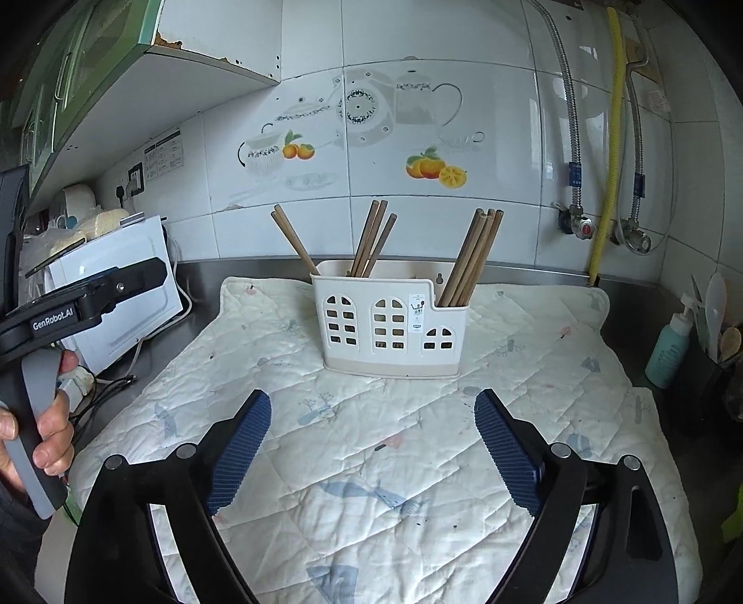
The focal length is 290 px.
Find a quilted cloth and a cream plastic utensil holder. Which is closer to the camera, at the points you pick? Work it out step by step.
Quilted cloth: pixel (372, 491), depth ≈ 23.2 cm
Cream plastic utensil holder: pixel (383, 325), depth ≈ 34.8 cm
Compare the depths: 23.2 < 34.8
Closer to the camera: quilted cloth
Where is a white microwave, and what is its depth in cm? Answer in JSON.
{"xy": [135, 317], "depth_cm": 45.4}
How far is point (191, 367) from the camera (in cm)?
40.5
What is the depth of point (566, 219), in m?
0.38
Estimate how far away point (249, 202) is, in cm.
51.1
